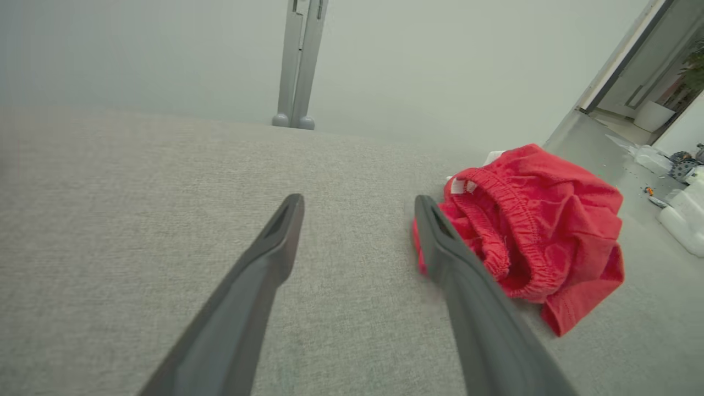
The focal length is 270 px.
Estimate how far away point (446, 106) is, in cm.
80.2
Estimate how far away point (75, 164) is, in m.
0.222
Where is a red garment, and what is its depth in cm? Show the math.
Location: (534, 209)
Edges: (491, 163), (608, 294)
Apparent size = √((608 - 491)² + (294 - 163)²) = 176 px
Actual size ≈ 14.0 cm
Distance from the camera = focal length · actual size / apparent size = 270 · 14.0 / 176 = 21.5 cm
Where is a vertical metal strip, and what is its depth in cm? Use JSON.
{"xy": [301, 121], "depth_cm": 70.3}
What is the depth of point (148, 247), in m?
0.182
